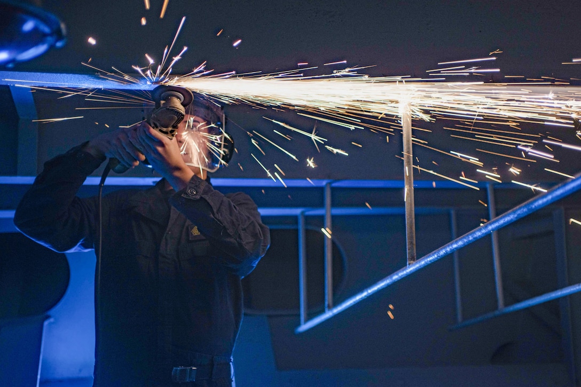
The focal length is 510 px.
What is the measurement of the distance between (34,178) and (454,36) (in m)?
2.15

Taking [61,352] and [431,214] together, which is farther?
[431,214]

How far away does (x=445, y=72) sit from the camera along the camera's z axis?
2012mm

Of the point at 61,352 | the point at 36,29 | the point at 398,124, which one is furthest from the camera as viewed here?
the point at 61,352

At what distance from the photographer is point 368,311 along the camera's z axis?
3809 millimetres

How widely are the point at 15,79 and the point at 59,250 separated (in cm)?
72

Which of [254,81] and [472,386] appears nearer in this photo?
[254,81]

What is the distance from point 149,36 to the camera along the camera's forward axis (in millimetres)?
1791

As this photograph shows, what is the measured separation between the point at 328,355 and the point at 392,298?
64 cm

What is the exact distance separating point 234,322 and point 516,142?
1919 mm

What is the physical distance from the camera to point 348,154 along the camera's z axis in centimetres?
287

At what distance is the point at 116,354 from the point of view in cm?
194

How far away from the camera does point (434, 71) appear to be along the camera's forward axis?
78.8 inches

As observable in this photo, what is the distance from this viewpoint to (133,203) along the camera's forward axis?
2229 mm

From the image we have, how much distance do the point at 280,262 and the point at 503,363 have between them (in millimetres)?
1975

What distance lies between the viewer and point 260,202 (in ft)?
11.0

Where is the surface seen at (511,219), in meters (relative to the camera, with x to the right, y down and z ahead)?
(0.49, 0.06, 1.12)

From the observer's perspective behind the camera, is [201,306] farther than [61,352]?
No

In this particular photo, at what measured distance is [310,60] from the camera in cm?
194

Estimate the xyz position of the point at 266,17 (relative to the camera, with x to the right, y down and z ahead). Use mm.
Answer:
(-89, -643, 1858)

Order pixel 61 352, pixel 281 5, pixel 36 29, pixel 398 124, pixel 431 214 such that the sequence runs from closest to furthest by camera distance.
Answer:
pixel 36 29 < pixel 281 5 < pixel 398 124 < pixel 61 352 < pixel 431 214

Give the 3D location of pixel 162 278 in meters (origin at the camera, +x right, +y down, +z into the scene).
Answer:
(-0.51, 0.34, 2.04)

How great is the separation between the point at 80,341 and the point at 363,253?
2.07 meters
